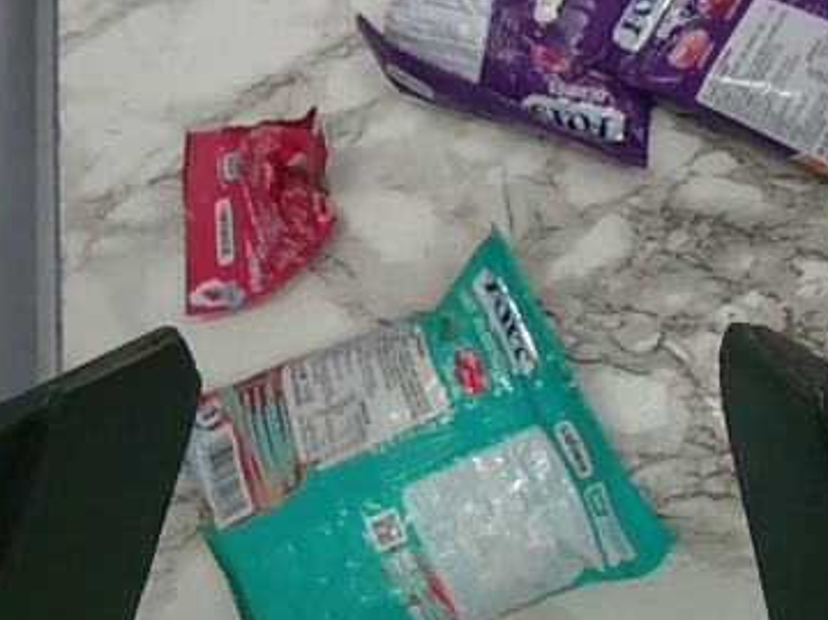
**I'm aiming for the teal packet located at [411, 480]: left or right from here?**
Left.

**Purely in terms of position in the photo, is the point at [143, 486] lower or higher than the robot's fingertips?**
Lower.

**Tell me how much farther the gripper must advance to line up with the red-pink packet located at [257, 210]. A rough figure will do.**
Approx. 17 cm.

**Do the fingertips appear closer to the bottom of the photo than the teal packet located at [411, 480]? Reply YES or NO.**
NO.

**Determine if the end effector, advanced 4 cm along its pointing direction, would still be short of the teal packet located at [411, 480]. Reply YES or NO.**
YES.

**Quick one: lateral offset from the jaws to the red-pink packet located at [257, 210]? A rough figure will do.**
Left by 9 cm.

